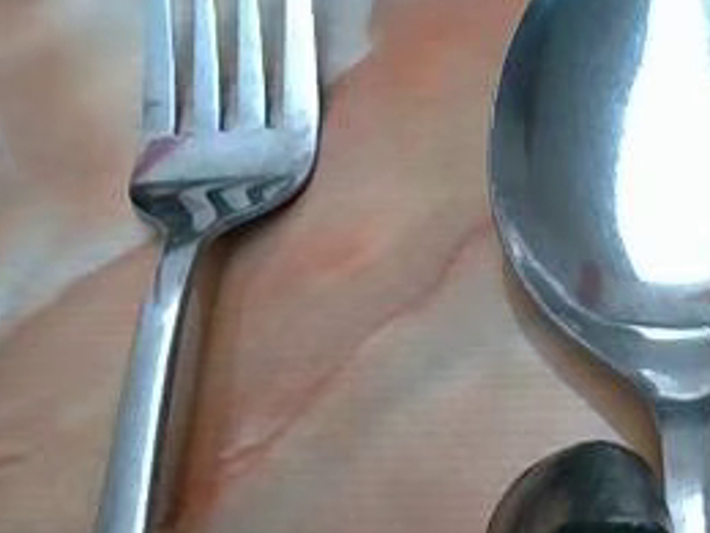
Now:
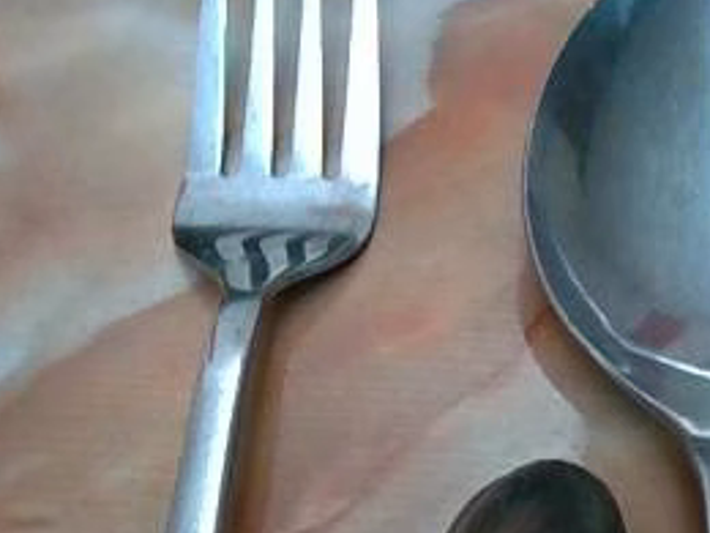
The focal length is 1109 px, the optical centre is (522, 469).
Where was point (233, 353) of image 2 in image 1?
[173, 299]
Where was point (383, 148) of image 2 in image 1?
[323, 93]
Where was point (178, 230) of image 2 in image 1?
[134, 189]
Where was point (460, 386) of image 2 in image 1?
[388, 307]
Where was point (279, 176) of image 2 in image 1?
[227, 130]
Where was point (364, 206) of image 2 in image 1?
[304, 150]
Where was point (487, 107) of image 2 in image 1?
[420, 43]
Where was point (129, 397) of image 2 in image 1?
[93, 343]
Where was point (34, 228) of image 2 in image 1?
[11, 198]
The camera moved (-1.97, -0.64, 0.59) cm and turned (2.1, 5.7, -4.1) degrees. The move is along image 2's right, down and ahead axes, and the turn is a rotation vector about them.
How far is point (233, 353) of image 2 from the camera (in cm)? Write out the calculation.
In image 1: (173, 299)
Lens distortion: small
Without the rotation = (173, 299) rotated by (-2.1, -5.7, 4.1) degrees = (62, 306)
Disparity in x = 62 - 233 = -171 px
Pixels from centre = 62 - 522 = -460 px
Depth = (focal length * move right - pixels from centre * move ahead) / disparity = (1109 * (-1.97) - (-460) * 0.59) / (-171) = (-2184.73 - (-271.4)) / (-171) = -1913.33 / (-171) = 11.2 cm
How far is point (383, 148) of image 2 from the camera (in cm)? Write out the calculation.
In image 1: (323, 93)
Lens distortion: small
Without the rotation = (323, 93) rotated by (-2.1, -5.7, 4.1) degrees = (236, 113)
Disparity in x = 236 - 383 = -147 px
Pixels from centre = 236 - 522 = -286 px
Depth = (focal length * move right - pixels from centre * move ahead) / disparity = (1109 * (-1.97) - (-286) * 0.59) / (-147) = (-2184.73 - (-168.74)) / (-147) = -2015.99 / (-147) = 13.7 cm
